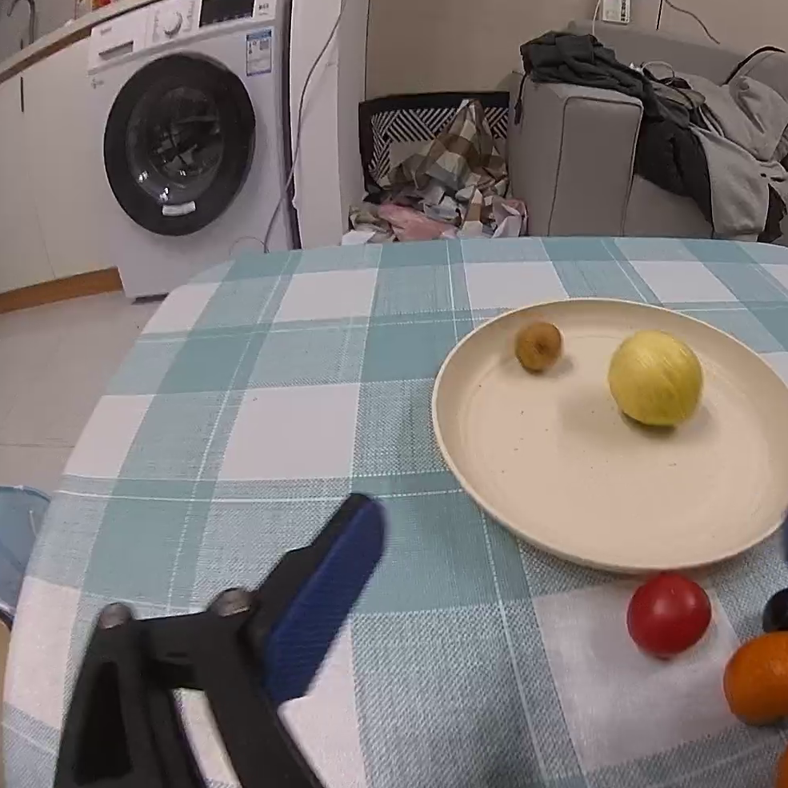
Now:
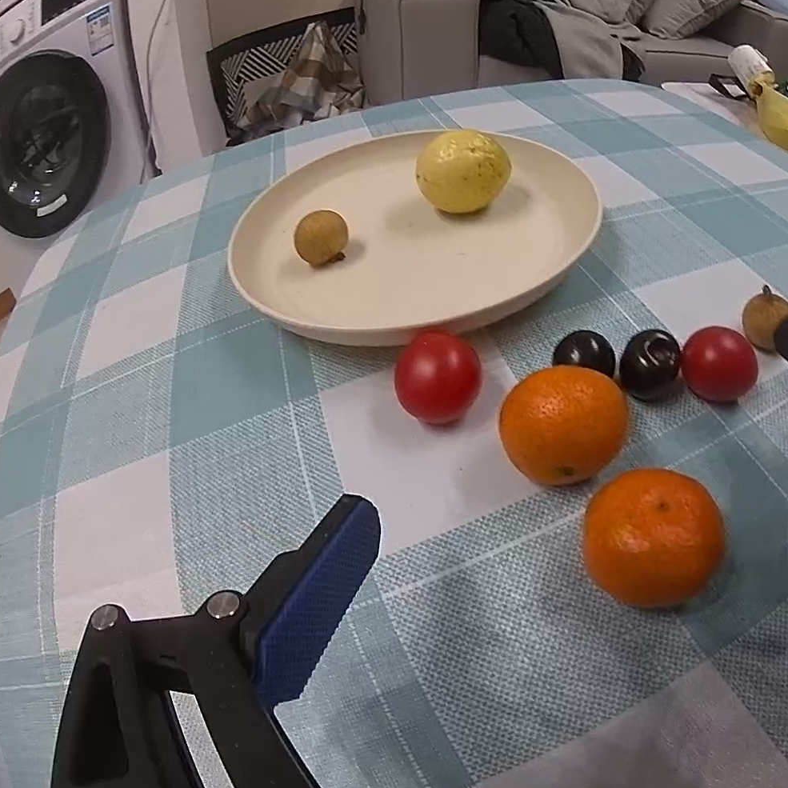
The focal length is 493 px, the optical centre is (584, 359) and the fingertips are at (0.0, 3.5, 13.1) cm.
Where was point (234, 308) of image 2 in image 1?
[425, 465]
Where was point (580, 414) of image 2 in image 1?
out of view
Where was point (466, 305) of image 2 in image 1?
[686, 549]
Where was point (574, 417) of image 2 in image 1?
out of view
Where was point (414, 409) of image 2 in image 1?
[646, 647]
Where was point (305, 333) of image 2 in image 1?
[516, 533]
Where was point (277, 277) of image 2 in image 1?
[479, 452]
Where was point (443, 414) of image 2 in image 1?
[671, 655]
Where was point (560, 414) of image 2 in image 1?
out of view
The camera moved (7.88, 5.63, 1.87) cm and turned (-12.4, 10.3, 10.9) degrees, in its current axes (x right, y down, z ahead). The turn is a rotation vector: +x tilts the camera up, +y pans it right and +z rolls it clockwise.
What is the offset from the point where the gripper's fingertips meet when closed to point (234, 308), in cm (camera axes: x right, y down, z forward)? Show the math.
Match in image 1: (425, 465)
Lens distortion: too large to triangulate
Depth by eye ≈ 24.2 cm
Right of the camera ≈ -21.1 cm
Down from the camera ≈ -3.1 cm
From the fingertips = (right, down, depth) - fingertips = (-21.1, -3.1, 24.2) - (0.0, 3.5, 13.1) = (-21.1, -6.6, 11.1) cm
Between the fingers? no
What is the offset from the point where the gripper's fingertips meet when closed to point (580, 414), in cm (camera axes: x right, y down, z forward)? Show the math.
Match in image 1: out of view, so can't triangulate
Depth by eye ≈ 17.0 cm
Right of the camera = (x - centre x) * depth / focal length = (580 - 584) * 17.0 / 493 = -0.1 cm
Down from the camera = (y - centre y) * depth / focal length = (414 - 359) * 17.0 / 493 = 1.9 cm
From the fingertips = (right, down, depth) - fingertips = (-0.1, 1.9, 17.0) - (0.0, 3.5, 13.1) = (-0.1, -1.6, 3.9) cm
Between the fingers? no
